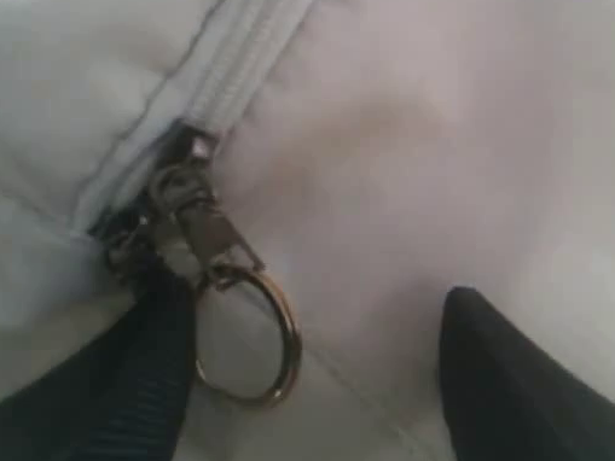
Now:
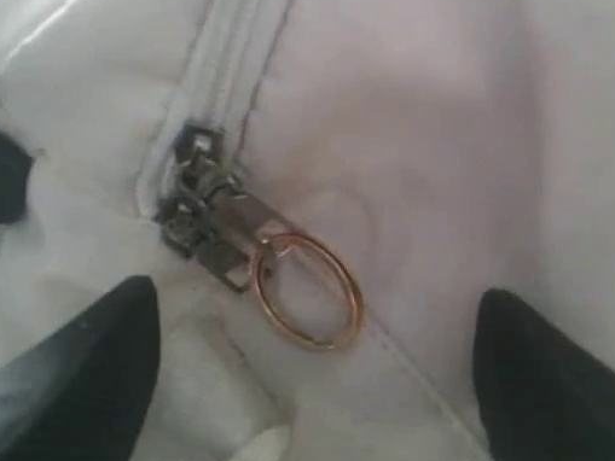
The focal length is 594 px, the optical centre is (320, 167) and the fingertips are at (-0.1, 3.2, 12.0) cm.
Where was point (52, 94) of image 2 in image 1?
[15, 64]
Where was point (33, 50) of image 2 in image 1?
[8, 4]
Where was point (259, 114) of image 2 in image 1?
[252, 121]
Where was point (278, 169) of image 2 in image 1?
[258, 185]
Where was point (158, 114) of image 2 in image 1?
[138, 107]
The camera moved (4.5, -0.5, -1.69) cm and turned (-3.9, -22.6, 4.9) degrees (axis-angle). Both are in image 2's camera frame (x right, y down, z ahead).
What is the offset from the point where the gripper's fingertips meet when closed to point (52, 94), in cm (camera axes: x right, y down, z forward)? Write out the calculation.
Match in image 1: (15, 64)
Lens distortion: small
Corrected for the turn = (15, 64) rotated by (3.9, 22.6, -4.9) degrees = (262, 50)
Parallax in x = 262 − 52 = 210 px
Pixels from centre = 262 − 320 = -58 px
Depth = (focal length × move right − pixels from centre × move ahead) / parallax = (594 × 4.5 − (-58) × (-1.69)) / 210 = (2673 − 98.02) / 210 = 2574.98 / 210 = 12.3 cm
Right of the camera = (x − centre x) × depth / focal length = (52 − 320) × 12.3 / 594 = -5.5 cm
Down from the camera = (y − centre y) × depth / focal length = (94 − 167) × 12.3 / 594 = -1.5 cm
From the fingertips = (right, down, depth) − fingertips = (-5.5, -1.5, 12.3) − (-0.1, 3.2, 12.0) = (-5.4, -4.7, 0.3) cm
Would closing now pinch that exact spot? no
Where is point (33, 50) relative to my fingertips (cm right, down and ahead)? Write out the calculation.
Match in image 1: (8, 4)
Lens distortion: small
Corrected for the turn = (8, 4) rotated by (3.9, 22.6, -4.9) degrees = (251, -4)
Parallax in x = 251 − 33 = 218 px
Pixels from centre = 251 − 320 = -69 px
Depth = (focal length × move right − pixels from centre × move ahead) / parallax = (594 × 4.5 − (-69) × (-1.69)) / 218 = (2673 − 116.61) / 218 = 2556.39 / 218 = 11.7 cm
Right of the camera = (x − centre x) × depth / focal length = (33 − 320) × 11.7 / 594 = -5.7 cm
Down from the camera = (y − centre y) × depth / focal length = (50 − 167) × 11.7 / 594 = -2.3 cm
From the fingertips = (right, down, depth) − fingertips = (-5.7, -2.3, 11.7) − (-0.1, 3.2, 12.0) = (-5.6, -5.5, -0.3) cm
Would closing now pinch that exact spot? no
